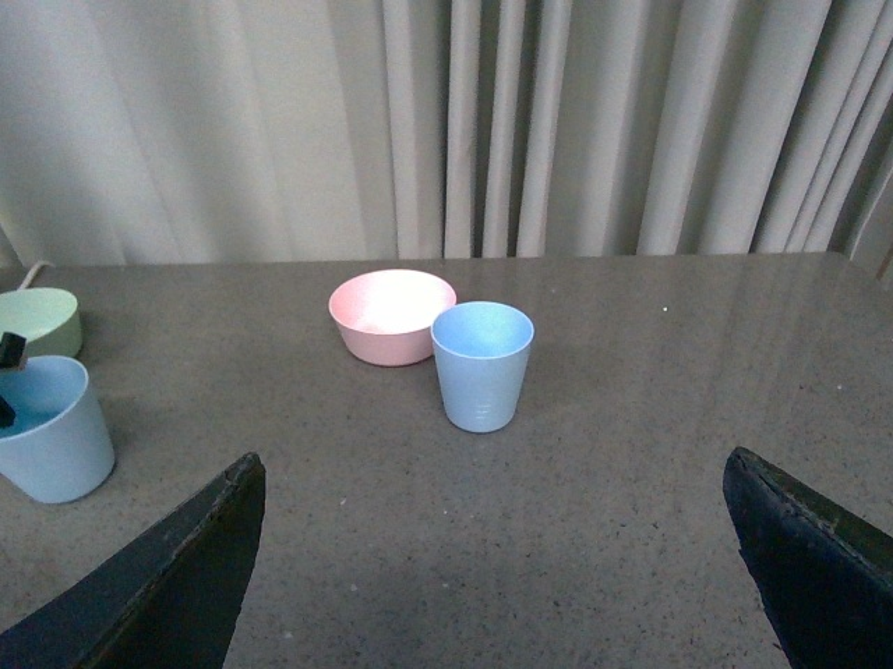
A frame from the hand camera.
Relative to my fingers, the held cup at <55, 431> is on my left.
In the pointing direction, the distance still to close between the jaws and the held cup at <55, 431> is 0.209 metres.
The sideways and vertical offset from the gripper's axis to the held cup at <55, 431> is 0.269 metres to the left and 0.165 metres down.
